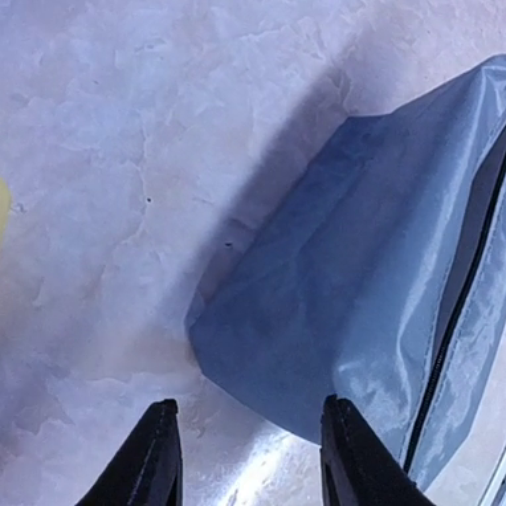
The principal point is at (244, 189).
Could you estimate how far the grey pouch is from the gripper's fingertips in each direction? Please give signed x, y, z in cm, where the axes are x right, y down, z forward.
(3.7, -1.7, 4.4)
